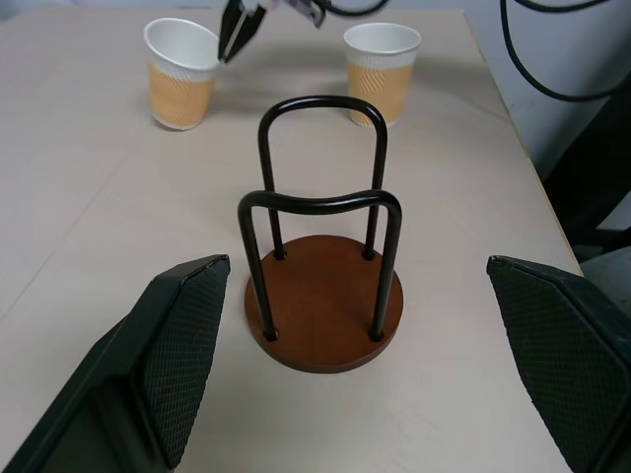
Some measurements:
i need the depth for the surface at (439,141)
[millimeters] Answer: 378 mm.
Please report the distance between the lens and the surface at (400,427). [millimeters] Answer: 203 mm.
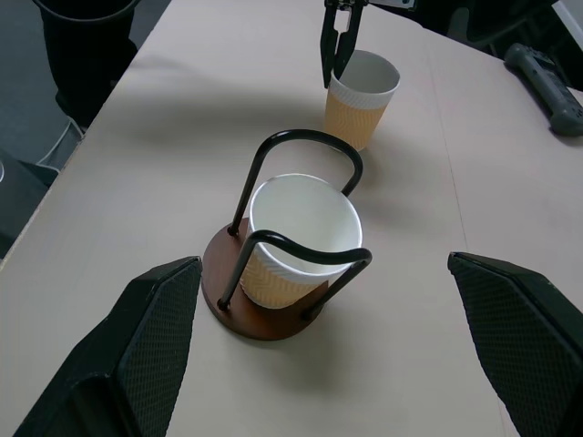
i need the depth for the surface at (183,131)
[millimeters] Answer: 357 mm.
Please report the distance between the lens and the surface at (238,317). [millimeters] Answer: 260 mm.
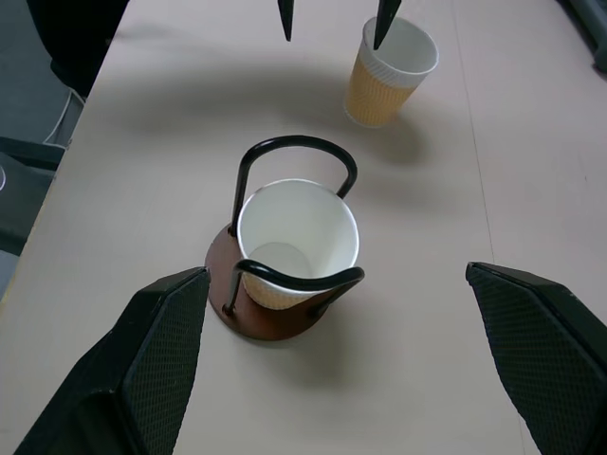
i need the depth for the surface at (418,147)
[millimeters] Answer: 399 mm.
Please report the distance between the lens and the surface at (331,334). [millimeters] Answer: 288 mm.
